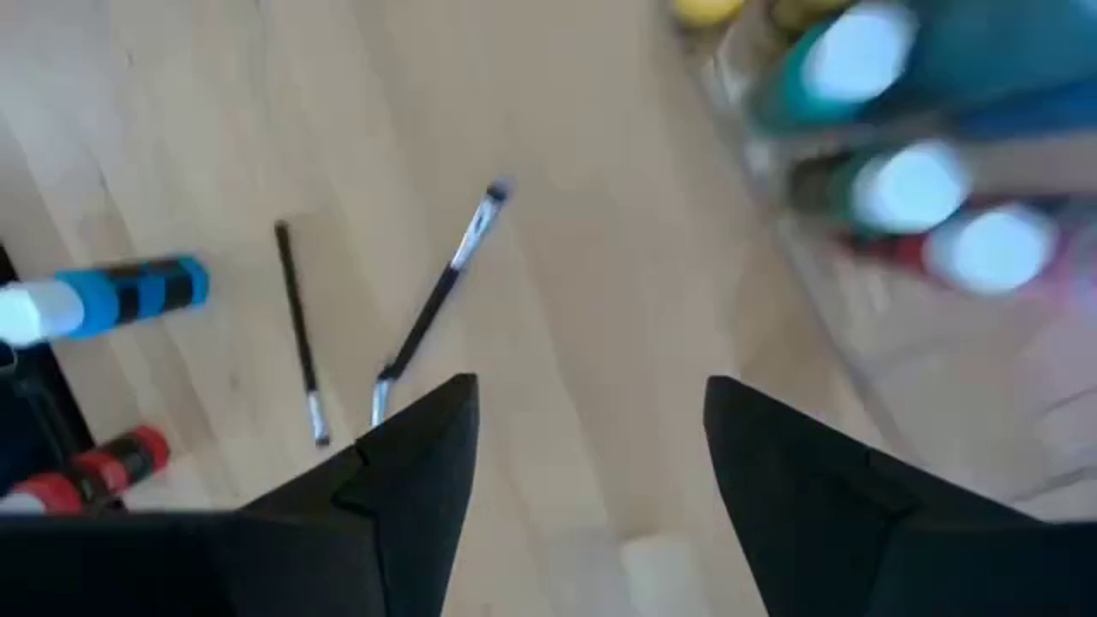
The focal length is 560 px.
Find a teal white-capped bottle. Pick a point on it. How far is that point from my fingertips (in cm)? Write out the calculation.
Where the fingertips would meet: pixel (599, 400), depth: about 10.9 cm
Teal white-capped bottle: pixel (81, 302), depth: about 26.4 cm
Ahead = object depth - fingertip depth = 26.4 - 10.9 = 15.5 cm
Right of the fingertips: about -23.2 cm
Down from the fingertips: about -2.0 cm
Total distance = sqrt(ahead^2 + right^2 + down^2) = sqrt(15.5^2 + (-23.2)^2 + (-2.0)^2) = 28.0 cm
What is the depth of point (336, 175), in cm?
31.5
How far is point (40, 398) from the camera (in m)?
0.37
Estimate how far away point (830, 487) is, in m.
0.07
